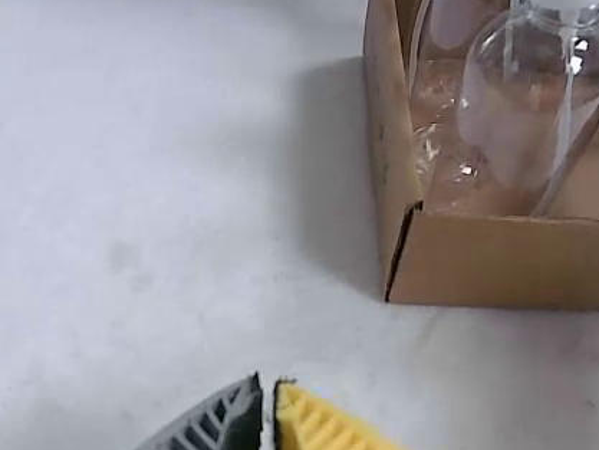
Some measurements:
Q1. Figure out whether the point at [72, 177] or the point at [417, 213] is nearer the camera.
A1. The point at [417, 213].

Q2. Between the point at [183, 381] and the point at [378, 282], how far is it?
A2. Approximately 9.0cm.

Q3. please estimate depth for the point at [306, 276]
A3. Approximately 27.3cm.

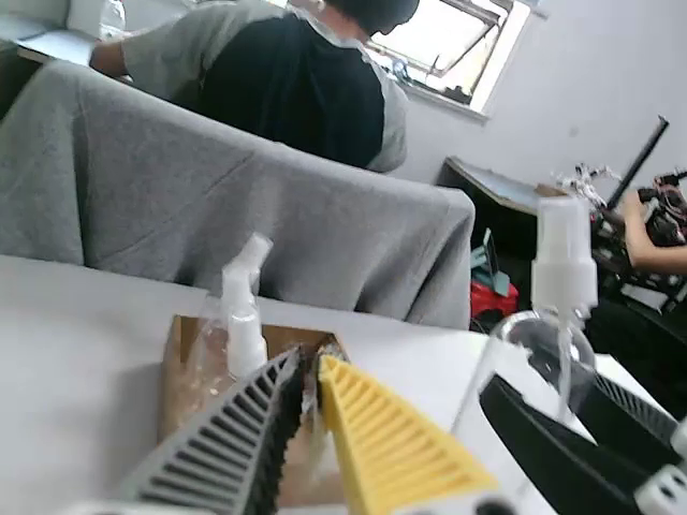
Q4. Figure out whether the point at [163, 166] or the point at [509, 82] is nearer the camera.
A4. The point at [163, 166].

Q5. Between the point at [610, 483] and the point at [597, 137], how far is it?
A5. Approximately 292.2cm.

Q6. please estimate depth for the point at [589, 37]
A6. Approximately 238.3cm.

